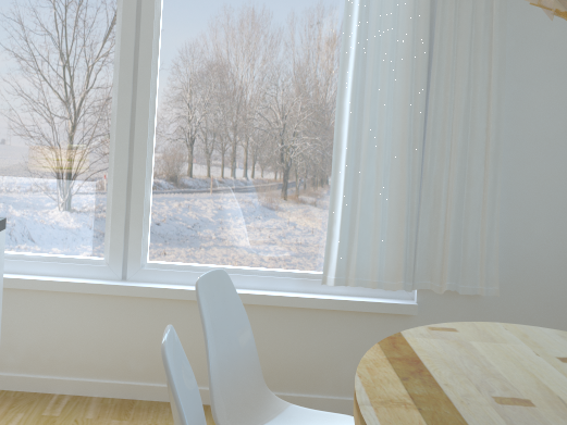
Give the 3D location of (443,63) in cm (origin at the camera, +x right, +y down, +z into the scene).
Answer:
(72, -67, 439)

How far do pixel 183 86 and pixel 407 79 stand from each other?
3.39 feet

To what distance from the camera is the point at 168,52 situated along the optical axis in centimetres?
448

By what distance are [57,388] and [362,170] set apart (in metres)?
1.76

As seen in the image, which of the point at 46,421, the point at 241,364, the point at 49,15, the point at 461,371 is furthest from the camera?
the point at 49,15

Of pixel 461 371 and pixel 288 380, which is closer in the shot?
pixel 461 371

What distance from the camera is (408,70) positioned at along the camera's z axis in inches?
171

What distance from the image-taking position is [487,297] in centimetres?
458

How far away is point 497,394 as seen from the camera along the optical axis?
2.47 m

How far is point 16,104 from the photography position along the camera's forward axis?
4468mm

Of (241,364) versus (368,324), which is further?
(368,324)

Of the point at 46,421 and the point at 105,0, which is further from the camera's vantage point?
the point at 105,0

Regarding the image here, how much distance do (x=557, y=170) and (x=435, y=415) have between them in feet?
8.33

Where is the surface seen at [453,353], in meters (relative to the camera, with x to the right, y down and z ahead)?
(0.48, 0.40, 2.85)

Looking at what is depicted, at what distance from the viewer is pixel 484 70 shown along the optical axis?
441cm

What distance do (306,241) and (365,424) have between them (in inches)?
96.8

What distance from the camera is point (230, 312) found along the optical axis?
300 centimetres

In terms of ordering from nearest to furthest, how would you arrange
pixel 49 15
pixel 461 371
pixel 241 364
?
pixel 461 371 < pixel 241 364 < pixel 49 15

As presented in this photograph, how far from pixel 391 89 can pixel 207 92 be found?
0.85m

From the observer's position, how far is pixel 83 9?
4437mm

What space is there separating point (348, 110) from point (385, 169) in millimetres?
311

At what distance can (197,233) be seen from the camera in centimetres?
457

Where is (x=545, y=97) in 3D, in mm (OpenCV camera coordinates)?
(1185, -528, 4492)
